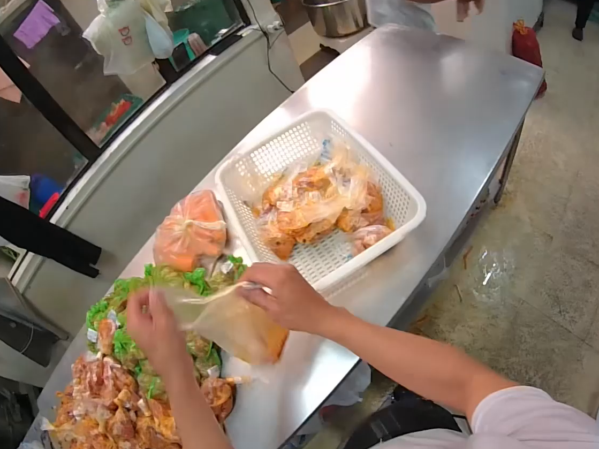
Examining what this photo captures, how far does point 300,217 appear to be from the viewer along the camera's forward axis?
713 millimetres

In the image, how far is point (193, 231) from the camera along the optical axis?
807 mm

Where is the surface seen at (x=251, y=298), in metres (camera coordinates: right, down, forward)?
(-0.063, 0.096, 0.420)

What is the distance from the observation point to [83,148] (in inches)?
46.30

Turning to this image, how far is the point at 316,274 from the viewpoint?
0.713 metres

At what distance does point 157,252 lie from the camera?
0.807 metres

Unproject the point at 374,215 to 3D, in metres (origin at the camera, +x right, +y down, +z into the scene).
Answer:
(0.165, -0.021, 0.721)

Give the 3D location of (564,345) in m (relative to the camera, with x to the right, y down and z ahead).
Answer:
(1.238, 0.559, 1.090)

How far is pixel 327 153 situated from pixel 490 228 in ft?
3.678

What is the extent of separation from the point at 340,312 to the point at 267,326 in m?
0.136

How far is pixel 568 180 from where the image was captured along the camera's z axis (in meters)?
1.411

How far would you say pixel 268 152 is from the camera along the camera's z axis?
869 millimetres

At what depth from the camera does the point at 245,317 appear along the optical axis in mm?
450

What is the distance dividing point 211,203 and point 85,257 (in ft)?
2.961

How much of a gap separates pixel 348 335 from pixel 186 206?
24.54 inches

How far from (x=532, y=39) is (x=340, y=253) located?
6.632ft

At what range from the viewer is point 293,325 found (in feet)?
1.325
